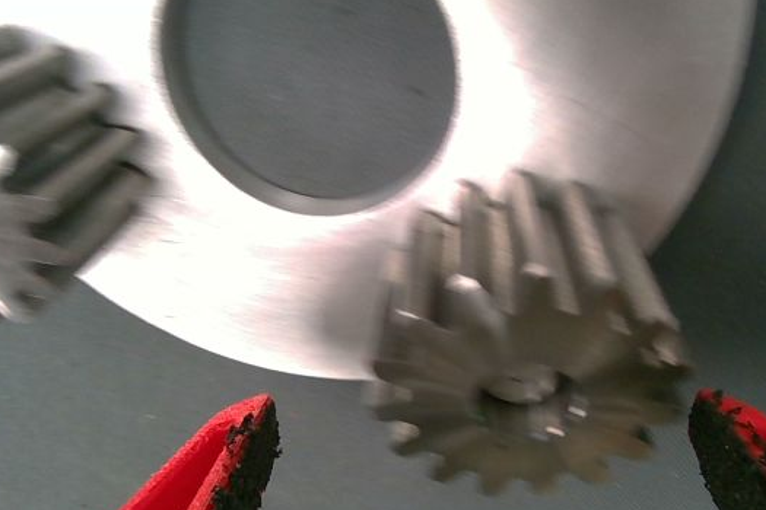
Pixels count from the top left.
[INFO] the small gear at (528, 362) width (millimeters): 44
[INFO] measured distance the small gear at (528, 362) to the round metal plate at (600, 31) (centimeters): 5.2
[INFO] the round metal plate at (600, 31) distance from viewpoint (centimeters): 8.6
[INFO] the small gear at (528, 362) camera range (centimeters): 8.4
